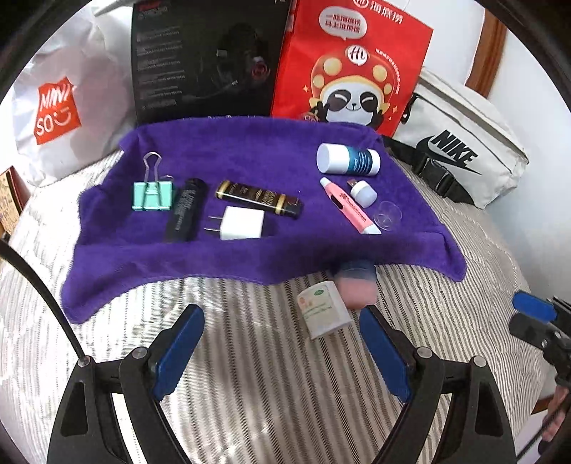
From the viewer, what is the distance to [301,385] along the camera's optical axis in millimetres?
121

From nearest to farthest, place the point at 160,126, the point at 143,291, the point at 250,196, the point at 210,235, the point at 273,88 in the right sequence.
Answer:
1. the point at 143,291
2. the point at 210,235
3. the point at 250,196
4. the point at 160,126
5. the point at 273,88

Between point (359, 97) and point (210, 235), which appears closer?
point (210, 235)

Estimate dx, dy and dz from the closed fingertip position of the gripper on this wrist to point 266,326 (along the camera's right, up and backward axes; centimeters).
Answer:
(-1.0, -1.8, -1.2)

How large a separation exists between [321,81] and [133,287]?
0.33 meters

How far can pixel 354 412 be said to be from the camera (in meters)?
0.11

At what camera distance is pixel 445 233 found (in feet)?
0.57

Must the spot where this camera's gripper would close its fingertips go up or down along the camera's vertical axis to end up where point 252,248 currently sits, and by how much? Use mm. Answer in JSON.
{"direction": "up", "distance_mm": 35}

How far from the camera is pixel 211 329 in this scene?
135 mm

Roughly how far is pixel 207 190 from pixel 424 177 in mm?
338

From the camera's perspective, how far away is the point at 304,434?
0.329 feet

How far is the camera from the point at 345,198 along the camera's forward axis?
207 mm

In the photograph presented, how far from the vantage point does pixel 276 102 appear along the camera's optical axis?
26.9 centimetres

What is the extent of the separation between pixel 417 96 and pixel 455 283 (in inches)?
12.72

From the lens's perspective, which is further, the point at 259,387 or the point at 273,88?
the point at 273,88

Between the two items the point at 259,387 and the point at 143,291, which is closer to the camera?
the point at 259,387

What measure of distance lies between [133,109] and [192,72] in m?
0.11

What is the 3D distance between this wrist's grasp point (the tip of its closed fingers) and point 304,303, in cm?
1.5

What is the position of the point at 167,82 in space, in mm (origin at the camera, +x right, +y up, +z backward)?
(-155, 225, -203)

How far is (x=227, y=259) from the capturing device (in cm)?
13.5

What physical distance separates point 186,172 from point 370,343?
231 mm

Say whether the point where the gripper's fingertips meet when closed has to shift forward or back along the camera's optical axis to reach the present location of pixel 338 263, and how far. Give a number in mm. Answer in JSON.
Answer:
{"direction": "forward", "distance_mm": 29}

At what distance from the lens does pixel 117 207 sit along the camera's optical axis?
154mm

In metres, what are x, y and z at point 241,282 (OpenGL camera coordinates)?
(-0.029, -0.025, -0.158)

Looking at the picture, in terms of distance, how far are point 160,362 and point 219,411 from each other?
2.88 inches

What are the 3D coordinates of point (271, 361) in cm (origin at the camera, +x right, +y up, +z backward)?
(-0.7, -7.4, -12.8)

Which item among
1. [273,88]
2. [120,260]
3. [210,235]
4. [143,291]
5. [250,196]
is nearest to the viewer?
[120,260]
